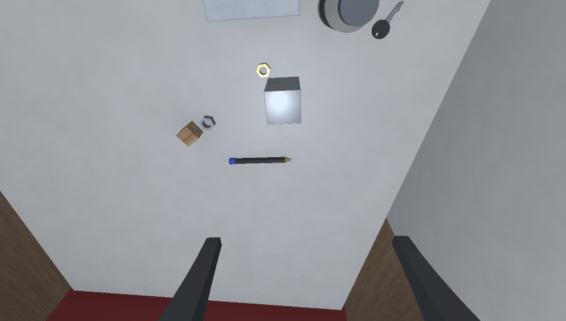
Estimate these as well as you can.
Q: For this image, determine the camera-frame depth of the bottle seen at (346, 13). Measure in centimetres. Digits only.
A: 18.5
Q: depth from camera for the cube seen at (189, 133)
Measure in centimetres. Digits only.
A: 34.1
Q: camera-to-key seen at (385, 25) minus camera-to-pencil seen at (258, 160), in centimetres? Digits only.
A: -10.2
